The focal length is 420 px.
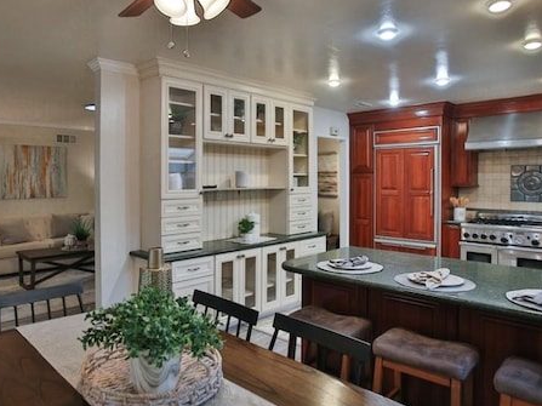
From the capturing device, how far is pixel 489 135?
5.15m

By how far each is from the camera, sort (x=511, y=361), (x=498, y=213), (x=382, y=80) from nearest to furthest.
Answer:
(x=511, y=361), (x=382, y=80), (x=498, y=213)

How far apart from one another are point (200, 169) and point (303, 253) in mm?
1646

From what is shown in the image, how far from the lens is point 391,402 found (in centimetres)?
130

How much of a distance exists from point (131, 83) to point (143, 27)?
993 millimetres

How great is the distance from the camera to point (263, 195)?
15.9ft

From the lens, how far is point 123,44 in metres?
2.89

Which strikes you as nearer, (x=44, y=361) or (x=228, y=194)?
(x=44, y=361)

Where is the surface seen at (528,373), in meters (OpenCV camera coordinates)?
(1.05, 0.70, 1.81)

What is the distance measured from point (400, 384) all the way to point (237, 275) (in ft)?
6.28

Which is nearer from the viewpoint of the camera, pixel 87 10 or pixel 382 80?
pixel 87 10

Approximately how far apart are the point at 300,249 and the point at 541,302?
2862mm

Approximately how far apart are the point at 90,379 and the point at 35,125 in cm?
674

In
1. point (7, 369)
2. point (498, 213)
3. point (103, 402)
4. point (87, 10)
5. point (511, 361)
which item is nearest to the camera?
point (103, 402)

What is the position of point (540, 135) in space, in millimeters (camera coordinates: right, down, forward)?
(2912, -743, 4795)

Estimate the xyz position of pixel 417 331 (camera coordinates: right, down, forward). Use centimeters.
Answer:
(80, 71, 238)

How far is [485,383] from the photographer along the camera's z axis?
2.17 meters

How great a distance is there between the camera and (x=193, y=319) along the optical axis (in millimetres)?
1254

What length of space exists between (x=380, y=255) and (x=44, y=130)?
6.28 metres

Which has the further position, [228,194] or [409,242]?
[409,242]

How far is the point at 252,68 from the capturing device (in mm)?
3601

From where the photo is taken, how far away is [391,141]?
5.75 metres

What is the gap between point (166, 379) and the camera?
1210 millimetres
